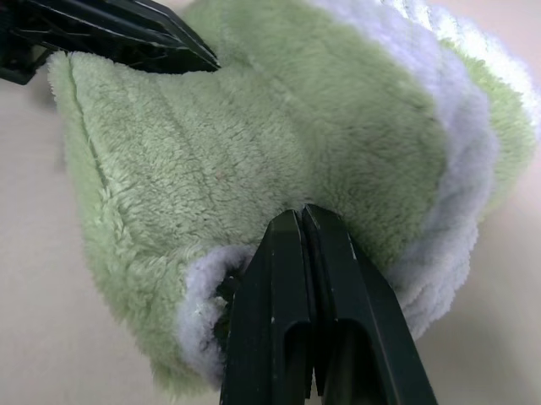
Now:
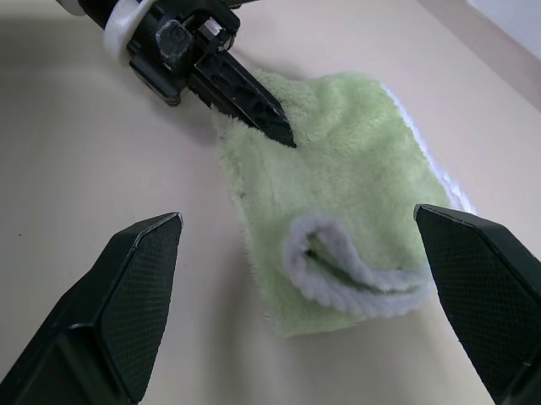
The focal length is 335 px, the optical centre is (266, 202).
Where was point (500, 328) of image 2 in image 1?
on the gripper
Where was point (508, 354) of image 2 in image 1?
on the gripper
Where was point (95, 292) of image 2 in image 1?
on the gripper
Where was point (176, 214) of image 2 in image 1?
on the gripper
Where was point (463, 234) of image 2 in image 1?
on the gripper
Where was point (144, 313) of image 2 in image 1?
on the gripper
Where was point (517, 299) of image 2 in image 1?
on the gripper
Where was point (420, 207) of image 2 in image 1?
on the gripper
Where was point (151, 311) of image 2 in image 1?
on the gripper
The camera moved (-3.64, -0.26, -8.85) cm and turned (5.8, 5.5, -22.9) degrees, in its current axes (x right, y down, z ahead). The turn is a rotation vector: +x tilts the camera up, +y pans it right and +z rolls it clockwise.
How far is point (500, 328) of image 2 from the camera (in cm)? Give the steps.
Match in image 1: it moves with the camera, so can't triangulate
Depth ≈ 6.6 cm
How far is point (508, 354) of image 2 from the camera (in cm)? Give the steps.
Match in image 1: it moves with the camera, so can't triangulate
Depth ≈ 6.4 cm
